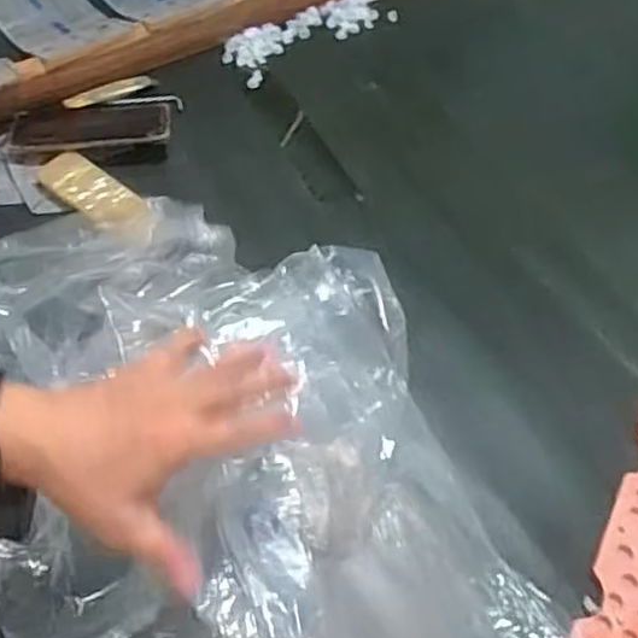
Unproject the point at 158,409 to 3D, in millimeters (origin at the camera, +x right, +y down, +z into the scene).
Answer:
(-90, 50, 430)

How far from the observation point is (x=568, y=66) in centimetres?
87.2

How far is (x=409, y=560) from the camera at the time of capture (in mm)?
568

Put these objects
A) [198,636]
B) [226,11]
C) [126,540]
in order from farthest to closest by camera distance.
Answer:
[226,11] → [198,636] → [126,540]

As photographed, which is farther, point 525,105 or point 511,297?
point 525,105

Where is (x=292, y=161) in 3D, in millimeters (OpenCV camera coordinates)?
(-28, -156, 772)

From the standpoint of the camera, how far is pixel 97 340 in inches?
22.85

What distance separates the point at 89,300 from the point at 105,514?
211mm

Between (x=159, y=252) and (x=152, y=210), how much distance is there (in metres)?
0.03

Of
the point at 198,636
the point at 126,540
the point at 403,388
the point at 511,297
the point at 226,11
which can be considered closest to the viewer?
the point at 126,540

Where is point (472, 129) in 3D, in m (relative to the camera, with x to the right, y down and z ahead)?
(0.158, -0.201, 0.851)

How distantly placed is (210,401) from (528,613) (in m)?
0.29

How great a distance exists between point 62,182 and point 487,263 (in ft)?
1.31

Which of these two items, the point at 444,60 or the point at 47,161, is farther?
the point at 444,60

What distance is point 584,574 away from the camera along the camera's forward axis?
1.970 feet

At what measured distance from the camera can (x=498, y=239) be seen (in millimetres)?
739

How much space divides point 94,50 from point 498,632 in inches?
25.18

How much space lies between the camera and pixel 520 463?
65.2 centimetres

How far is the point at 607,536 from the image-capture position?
61.5 cm

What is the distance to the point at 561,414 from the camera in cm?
67.1

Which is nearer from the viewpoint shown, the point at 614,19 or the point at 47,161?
the point at 47,161

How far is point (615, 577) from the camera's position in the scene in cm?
60.1

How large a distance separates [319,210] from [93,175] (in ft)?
0.72
